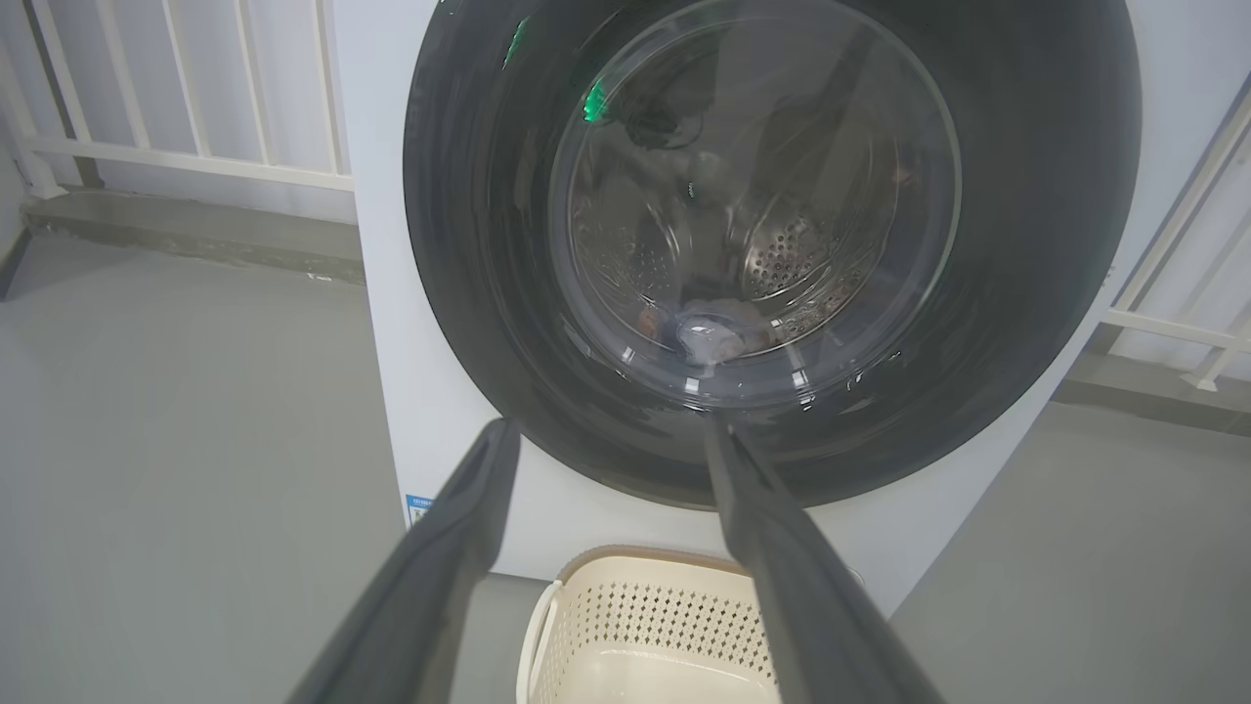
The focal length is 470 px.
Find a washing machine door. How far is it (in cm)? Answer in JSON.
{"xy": [488, 244], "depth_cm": 38.3}
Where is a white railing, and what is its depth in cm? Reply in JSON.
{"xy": [196, 116], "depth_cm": 101.5}
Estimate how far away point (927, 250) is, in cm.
35.4
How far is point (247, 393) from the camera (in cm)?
79.4
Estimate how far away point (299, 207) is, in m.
1.148
